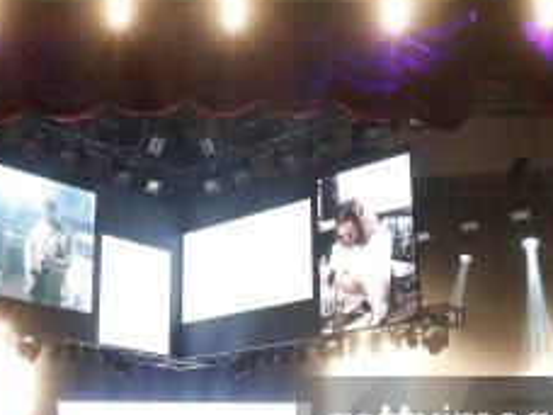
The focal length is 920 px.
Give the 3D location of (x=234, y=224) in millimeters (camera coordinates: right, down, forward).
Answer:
(-662, 266, 14045)

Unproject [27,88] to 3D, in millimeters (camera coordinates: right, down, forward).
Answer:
(-2134, -1020, 7810)

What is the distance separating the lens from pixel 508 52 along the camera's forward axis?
25.9 feet

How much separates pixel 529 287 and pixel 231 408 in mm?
4488

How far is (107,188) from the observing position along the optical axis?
45.5 feet

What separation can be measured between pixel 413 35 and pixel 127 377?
8169 mm

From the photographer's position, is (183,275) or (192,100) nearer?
(192,100)

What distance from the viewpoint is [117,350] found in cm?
1330

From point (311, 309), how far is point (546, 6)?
19.4 feet

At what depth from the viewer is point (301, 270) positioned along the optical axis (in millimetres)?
12830

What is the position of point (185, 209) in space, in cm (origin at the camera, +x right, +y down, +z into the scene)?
(-149, 4, 1496)

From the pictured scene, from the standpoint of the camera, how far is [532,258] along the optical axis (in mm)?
13401

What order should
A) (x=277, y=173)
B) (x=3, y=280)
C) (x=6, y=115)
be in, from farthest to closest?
(x=277, y=173) → (x=3, y=280) → (x=6, y=115)

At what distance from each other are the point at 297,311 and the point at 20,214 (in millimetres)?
3994

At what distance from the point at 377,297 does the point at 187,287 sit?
3.81 metres

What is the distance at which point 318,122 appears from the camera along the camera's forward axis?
13.0 m

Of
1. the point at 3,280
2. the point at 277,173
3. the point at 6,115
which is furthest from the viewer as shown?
the point at 277,173

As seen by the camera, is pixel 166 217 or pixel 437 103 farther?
pixel 166 217

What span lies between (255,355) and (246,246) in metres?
1.62

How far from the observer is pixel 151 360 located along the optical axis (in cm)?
1378

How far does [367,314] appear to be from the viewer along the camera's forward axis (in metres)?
11.8

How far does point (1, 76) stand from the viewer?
7771 millimetres

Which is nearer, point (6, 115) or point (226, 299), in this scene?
point (6, 115)
